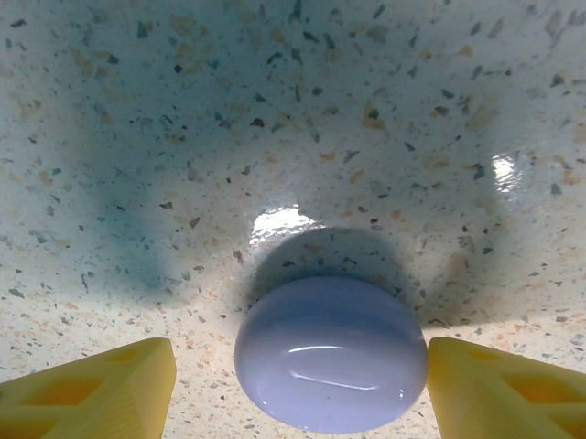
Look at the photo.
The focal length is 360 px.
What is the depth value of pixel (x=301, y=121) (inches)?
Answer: 2.8
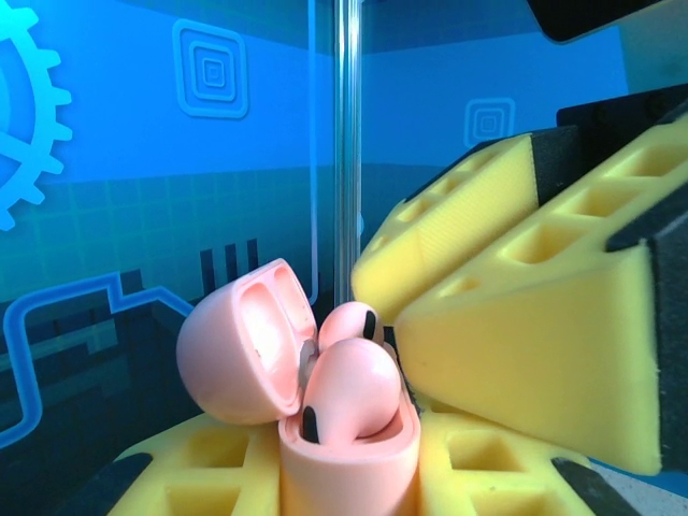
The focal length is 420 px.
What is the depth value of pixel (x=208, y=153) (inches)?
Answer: 22.6
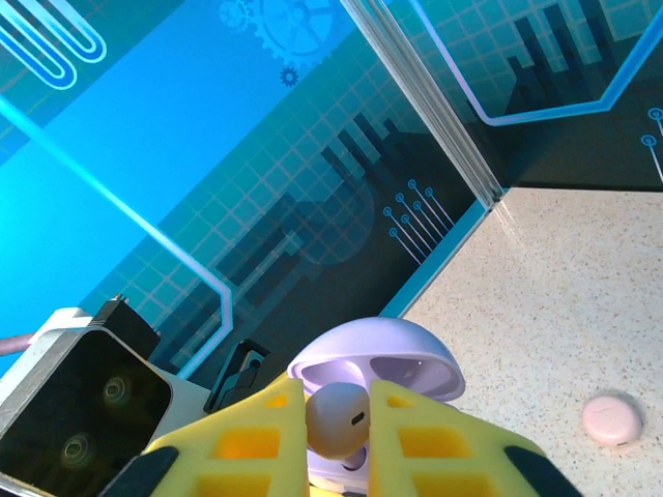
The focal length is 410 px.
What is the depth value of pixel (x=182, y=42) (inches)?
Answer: 23.1
